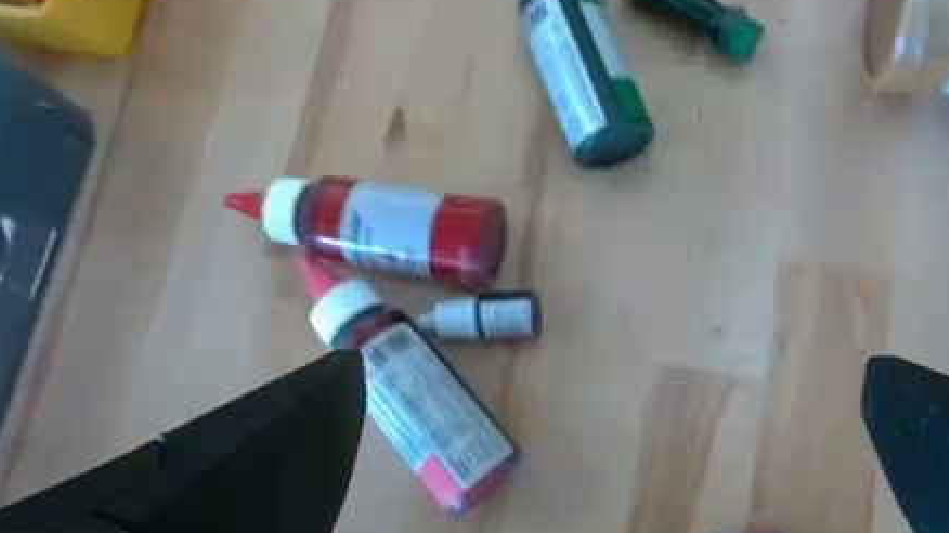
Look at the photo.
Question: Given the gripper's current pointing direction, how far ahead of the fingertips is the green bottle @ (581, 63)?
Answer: around 0.184 meters

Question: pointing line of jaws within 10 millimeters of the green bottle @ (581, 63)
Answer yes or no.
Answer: no

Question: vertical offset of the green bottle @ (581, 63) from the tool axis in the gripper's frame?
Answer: 0.034 meters up

